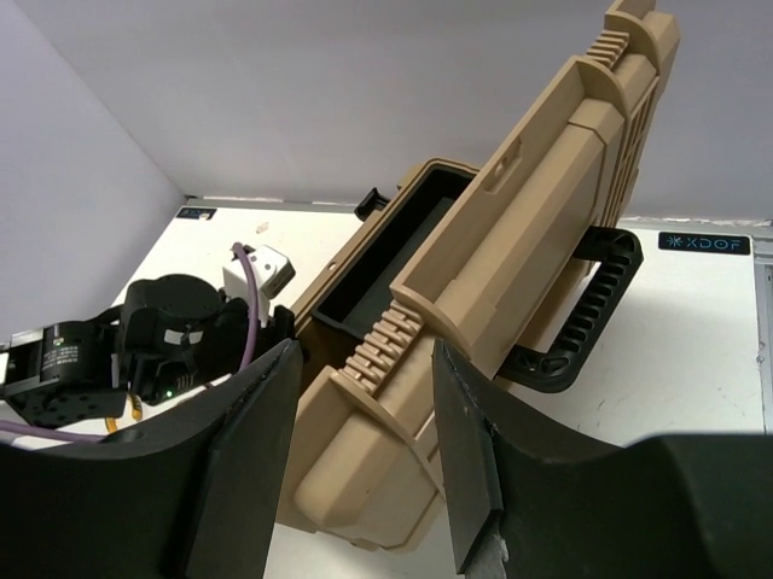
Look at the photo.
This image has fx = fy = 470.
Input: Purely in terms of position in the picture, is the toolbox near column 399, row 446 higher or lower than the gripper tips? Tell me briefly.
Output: The toolbox near column 399, row 446 is lower in the picture.
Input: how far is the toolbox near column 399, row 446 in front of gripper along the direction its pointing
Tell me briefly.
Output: Around 0.9 centimetres to go.
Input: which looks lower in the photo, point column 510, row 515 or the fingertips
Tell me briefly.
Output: In the photo, point column 510, row 515 appears lower than the fingertips.
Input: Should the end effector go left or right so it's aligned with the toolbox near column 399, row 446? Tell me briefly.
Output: Right, I think.
